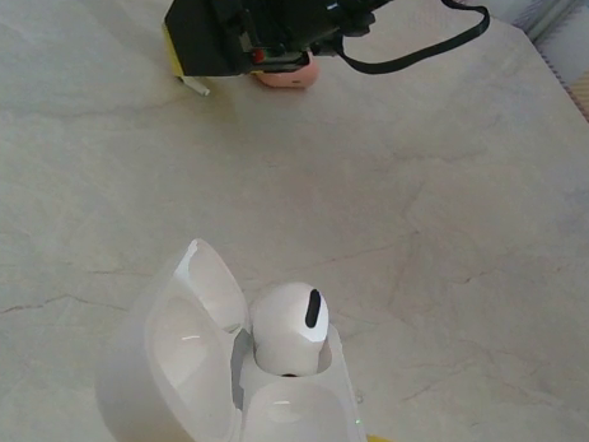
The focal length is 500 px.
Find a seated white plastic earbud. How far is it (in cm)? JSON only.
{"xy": [284, 334], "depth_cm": 9.2}
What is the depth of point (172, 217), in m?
0.29
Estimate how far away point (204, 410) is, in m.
0.07
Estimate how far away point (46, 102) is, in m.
0.29
